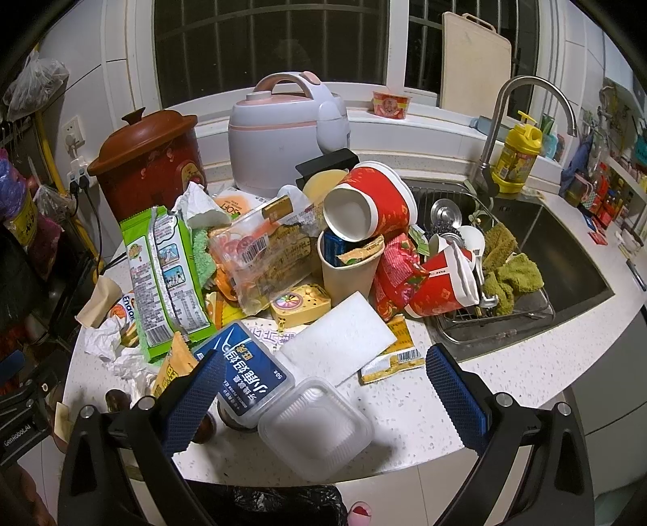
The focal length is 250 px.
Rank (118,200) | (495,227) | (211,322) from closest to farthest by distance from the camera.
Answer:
(211,322), (118,200), (495,227)

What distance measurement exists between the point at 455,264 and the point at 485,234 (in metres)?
0.316

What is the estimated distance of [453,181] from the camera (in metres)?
0.539

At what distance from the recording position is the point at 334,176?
28.9 centimetres

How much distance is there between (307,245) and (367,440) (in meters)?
0.197

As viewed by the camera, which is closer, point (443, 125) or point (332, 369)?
point (332, 369)

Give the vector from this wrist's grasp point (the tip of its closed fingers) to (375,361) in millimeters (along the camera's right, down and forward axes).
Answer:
(46, 39, 93)

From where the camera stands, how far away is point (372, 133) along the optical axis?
1.623ft

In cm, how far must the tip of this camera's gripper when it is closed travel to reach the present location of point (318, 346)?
8.7

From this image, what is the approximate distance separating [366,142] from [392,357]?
0.490 metres

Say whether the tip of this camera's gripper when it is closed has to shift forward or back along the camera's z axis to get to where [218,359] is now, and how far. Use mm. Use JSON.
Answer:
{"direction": "back", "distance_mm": 28}

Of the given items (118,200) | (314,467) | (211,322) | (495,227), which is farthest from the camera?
(495,227)

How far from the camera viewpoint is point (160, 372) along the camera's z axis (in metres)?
0.186

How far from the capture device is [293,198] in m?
0.201

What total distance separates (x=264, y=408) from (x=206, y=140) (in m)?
0.545

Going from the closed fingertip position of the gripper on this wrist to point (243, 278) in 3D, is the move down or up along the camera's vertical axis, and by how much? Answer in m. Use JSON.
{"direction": "up", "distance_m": 0.038}

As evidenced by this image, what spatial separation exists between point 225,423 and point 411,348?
193 mm

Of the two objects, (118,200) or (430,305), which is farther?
(118,200)

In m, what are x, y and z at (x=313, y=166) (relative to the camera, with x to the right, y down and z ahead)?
(-0.016, -0.144, 0.293)

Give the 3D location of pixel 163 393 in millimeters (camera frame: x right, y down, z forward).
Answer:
(-59, 41, 69)

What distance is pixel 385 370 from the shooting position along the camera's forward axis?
0.222 metres

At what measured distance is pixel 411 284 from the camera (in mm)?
232

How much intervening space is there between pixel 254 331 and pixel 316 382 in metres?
0.089

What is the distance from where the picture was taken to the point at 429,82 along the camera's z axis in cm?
54.9

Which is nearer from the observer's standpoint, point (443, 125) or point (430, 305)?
point (430, 305)

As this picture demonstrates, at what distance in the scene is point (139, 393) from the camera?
0.604ft

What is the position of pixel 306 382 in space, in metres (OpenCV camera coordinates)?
(-0.016, 0.083, 0.191)
